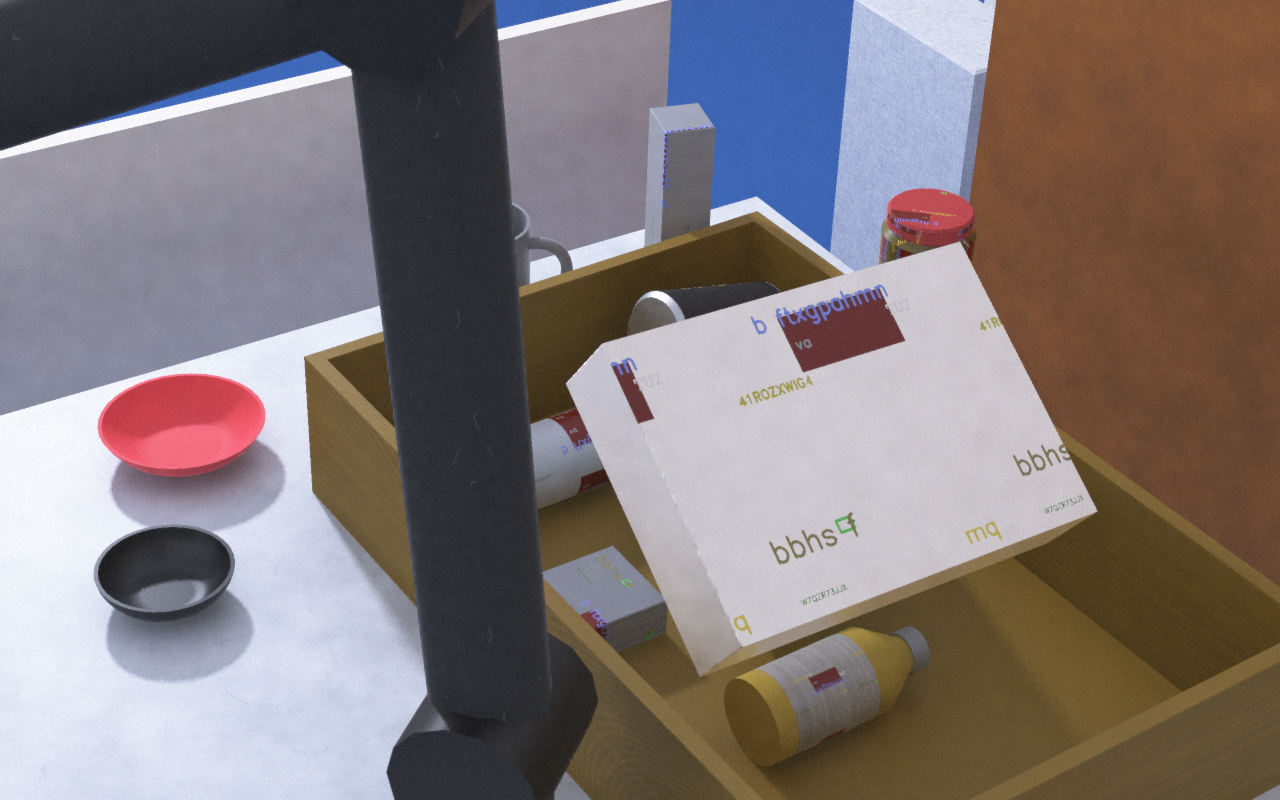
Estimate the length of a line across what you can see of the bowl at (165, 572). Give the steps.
Physical size ≈ 9.4 cm
Edge pixels: (95, 581), (234, 564)
Apparent size = sqrt((234 - 95)^2 + (581 - 564)^2) = 140 px
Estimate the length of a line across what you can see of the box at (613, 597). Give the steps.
Physical size ≈ 7.7 cm
Edge pixels: (576, 559), (652, 637)
Apparent size = sqrt((652 - 576)^2 + (637 - 559)^2) = 109 px
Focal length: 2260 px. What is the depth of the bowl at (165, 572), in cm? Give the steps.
Distance = focal length * physical size / apparent size = 2260 * 9.4 / 140 = 151.7 cm
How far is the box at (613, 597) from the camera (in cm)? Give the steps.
Distance = focal length * physical size / apparent size = 2260 * 7.7 / 109 = 159.7 cm
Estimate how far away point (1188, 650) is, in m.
1.496
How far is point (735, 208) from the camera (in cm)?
203.5
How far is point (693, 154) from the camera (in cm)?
175.5
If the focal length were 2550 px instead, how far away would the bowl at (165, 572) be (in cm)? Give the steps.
Distance = focal length * physical size / apparent size = 2550 * 9.4 / 140 = 171.2 cm
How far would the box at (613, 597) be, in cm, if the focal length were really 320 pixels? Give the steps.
Distance = focal length * physical size / apparent size = 320 * 7.7 / 109 = 22.6 cm
